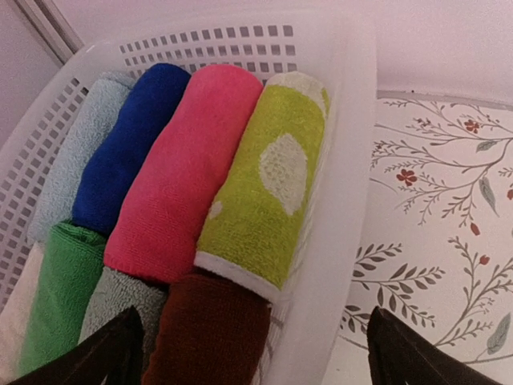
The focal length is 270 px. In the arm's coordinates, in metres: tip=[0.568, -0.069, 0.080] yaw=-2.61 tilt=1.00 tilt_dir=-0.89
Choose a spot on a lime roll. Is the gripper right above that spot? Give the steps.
Lime roll: pixel (264, 184)
Going straight down, the gripper lands at: (262, 328)
Gap right in the picture ≈ 0.004 m
Gap up in the picture ≈ 0.065 m
Picture right, in the arm's axes = (cos(yaw), sin(yaw)) = (cos(-2.61), sin(-2.61)) = (-0.862, -0.507)
Picture up, in the arm's axes = (-sin(yaw), cos(yaw)) = (0.507, -0.862)
Move = gap right · picture right + gap up · picture up = 0.004 · (-0.862, -0.507) + 0.065 · (0.507, -0.862) = (0.030, -0.058) m
New position = tip + move = (0.568, -0.069) + (0.030, -0.058) = (0.598, -0.127) m
Length of the move = √(0.030² + (-0.058)²) = 0.065 m
Lined up (within 0.02 m)? 0.065 ≥ 0.02, so no
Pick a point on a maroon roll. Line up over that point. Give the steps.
Maroon roll: pixel (212, 329)
Going straight down, the gripper lands at: (262, 328)
Gap right in the picture ≈ -0.018 m
Gap up in the picture ≈ -0.001 m
Picture right, in the arm's axes = (cos(yaw), sin(yaw)) = (cos(-2.61), sin(-2.61)) = (-0.862, -0.507)
Picture up, in the arm's axes = (-sin(yaw), cos(yaw)) = (0.507, -0.862)
Move = gap right · picture right + gap up · picture up = -0.018 · (-0.862, -0.507) + (-0.001) · (0.507, -0.862) = (0.015, 0.010) m
New position = tip + move = (0.568, -0.069) + (0.015, 0.010) = (0.583, -0.059) m
Length of the move = √(0.015² + 0.010²) = 0.018 m
Lined up to begin with (within 0.02 m)? 0.018 < 0.02, so yes
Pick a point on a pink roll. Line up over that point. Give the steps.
Pink roll: pixel (176, 176)
Going straight down, the gripper lands at: (262, 328)
Gap right in the picture ≈ -0.043 m
Gap up in the picture ≈ 0.076 m
Picture right, in the arm's axes = (cos(yaw), sin(yaw)) = (cos(-2.61), sin(-2.61)) = (-0.862, -0.507)
Picture up, in the arm's axes = (-sin(yaw), cos(yaw)) = (0.507, -0.862)
Move = gap right · picture right + gap up · picture up = -0.043 · (-0.862, -0.507) + 0.076 · (0.507, -0.862) = (0.076, -0.044) m
New position = tip + move = (0.568, -0.069) + (0.076, -0.044) = (0.644, -0.113) m
Length of the move = √(0.076² + (-0.044)²) = 0.088 m
Lined up to begin with (within 0.02 m)? 0.088 ≥ 0.02, so no
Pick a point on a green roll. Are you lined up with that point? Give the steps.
Green roll: pixel (56, 289)
Going straight down, the gripper lands at: (262, 328)
Gap right in the picture ≈ -0.126 m
Gap up in the picture ≈ 0.010 m
Picture right, in the arm's axes = (cos(yaw), sin(yaw)) = (cos(-2.61), sin(-2.61)) = (-0.862, -0.507)
Picture up, in the arm's axes = (-sin(yaw), cos(yaw)) = (0.507, -0.862)
Move = gap right · picture right + gap up · picture up = -0.126 · (-0.862, -0.507) + 0.010 · (0.507, -0.862) = (0.114, 0.055) m
New position = tip + move = (0.568, -0.069) + (0.114, 0.055) = (0.682, -0.014) m
Length of the move = √(0.114² + 0.055²) = 0.127 m
Lined up (within 0.02 m)? 0.127 ≥ 0.02, so no
